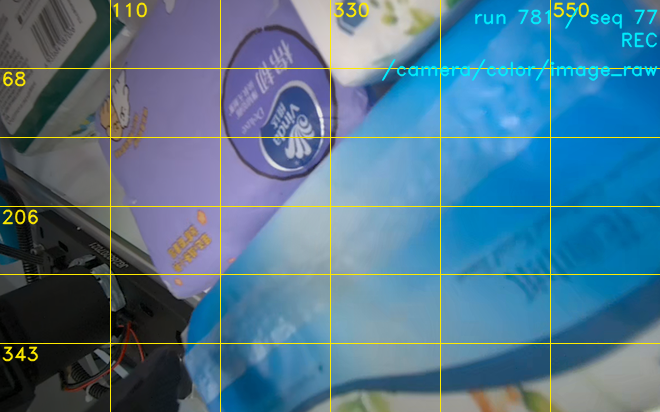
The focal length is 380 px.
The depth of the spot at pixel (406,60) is 0.067m.
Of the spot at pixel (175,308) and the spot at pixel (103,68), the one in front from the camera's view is the spot at pixel (103,68).
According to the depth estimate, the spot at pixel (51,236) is 0.325m from the camera.
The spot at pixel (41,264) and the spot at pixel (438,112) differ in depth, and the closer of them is the spot at pixel (438,112).
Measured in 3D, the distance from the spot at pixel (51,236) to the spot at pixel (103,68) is 0.199m.
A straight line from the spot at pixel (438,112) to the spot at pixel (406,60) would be 0.012m long.
